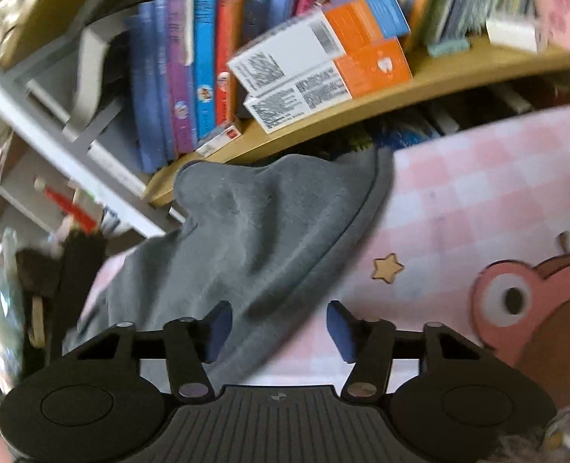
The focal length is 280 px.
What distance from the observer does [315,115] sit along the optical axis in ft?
0.752

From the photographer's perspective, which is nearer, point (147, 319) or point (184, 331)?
point (184, 331)

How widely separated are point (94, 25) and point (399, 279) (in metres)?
0.343

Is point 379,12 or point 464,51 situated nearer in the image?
point 379,12

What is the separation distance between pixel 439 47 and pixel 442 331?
0.772 ft

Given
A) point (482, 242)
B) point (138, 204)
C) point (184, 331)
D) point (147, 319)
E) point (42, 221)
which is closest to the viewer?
point (184, 331)

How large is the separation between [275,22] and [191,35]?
8.3 cm

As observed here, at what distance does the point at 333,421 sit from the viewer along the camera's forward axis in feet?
0.151

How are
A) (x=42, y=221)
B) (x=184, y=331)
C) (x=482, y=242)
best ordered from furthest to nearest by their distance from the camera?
(x=42, y=221) → (x=482, y=242) → (x=184, y=331)

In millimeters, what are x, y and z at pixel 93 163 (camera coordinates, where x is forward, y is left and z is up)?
(275, 225, 82)

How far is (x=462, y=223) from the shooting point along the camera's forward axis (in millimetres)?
148

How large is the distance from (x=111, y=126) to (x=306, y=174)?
286mm

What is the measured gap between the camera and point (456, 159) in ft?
0.572

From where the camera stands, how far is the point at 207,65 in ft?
0.819

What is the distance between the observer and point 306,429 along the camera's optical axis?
0.044 metres

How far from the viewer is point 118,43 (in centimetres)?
21.7

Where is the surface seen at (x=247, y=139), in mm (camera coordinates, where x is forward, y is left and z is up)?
(272, 37, 91)

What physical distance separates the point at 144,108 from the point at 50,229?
1.534 ft

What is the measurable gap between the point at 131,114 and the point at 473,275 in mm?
417

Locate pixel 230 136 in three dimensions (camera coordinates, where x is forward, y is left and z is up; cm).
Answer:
(28.6, 5.7, 10.0)

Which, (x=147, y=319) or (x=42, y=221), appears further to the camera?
(x=42, y=221)

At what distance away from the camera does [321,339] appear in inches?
6.19

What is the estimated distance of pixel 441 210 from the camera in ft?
0.528
